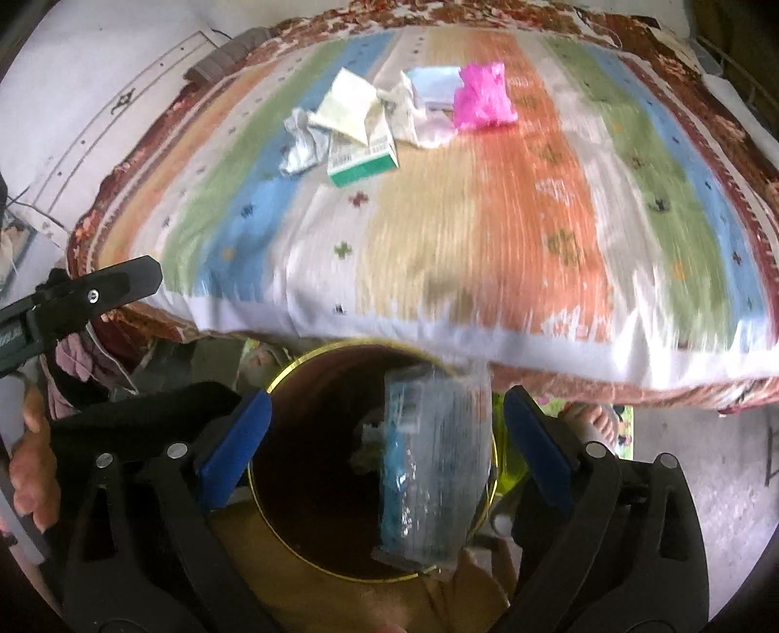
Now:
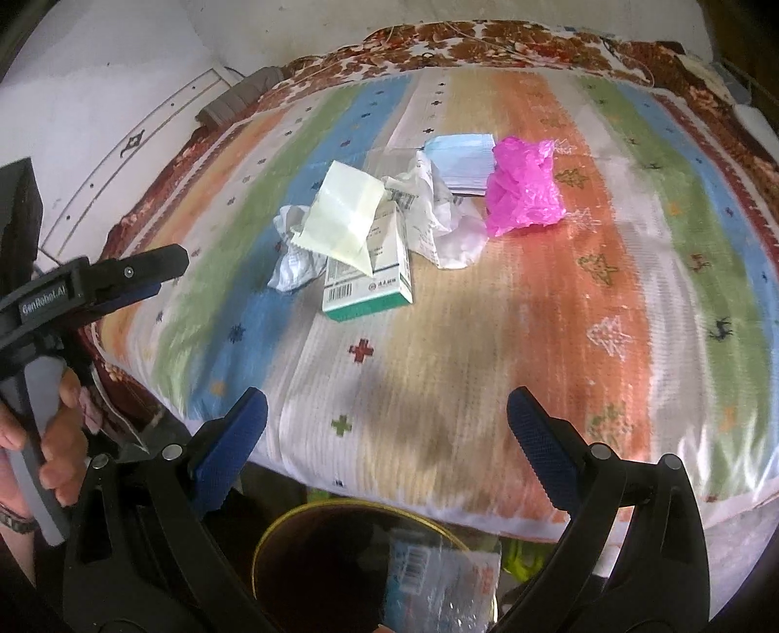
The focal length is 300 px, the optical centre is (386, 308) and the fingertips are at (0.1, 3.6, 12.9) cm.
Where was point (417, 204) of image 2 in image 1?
[400, 109]
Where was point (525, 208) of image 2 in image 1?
[482, 105]
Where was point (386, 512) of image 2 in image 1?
[380, 350]
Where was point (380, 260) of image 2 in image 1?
[373, 138]
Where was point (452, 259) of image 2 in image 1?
[428, 141]
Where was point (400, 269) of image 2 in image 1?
[389, 141]
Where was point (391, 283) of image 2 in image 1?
[382, 149]
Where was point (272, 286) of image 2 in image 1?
[283, 169]
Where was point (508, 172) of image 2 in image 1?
[469, 84]
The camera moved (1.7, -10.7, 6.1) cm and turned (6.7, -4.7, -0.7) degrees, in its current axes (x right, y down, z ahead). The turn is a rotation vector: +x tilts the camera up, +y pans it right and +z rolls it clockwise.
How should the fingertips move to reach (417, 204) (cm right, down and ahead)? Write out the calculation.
Same point in image 1: (400, 109)
Lens distortion: too large to triangulate
Depth by eye ≈ 24.2 cm
Right of the camera ≈ 2.6 cm
Down from the camera ≈ -8.8 cm
Offset = (right, down, depth) - fingertips = (2.6, -8.8, 24.2) - (0.1, 3.6, 12.9) = (2.5, -12.4, 11.3) cm
Between the fingers? no
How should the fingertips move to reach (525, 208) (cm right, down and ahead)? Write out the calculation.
Same point in image 1: (482, 105)
Lens distortion: too large to triangulate
Depth by eye ≈ 21.0 cm
Right of the camera ≈ 11.0 cm
Down from the camera ≈ -7.9 cm
Offset = (right, down, depth) - fingertips = (11.0, -7.9, 21.0) - (0.1, 3.6, 12.9) = (10.9, -11.5, 8.1) cm
Between the fingers? no
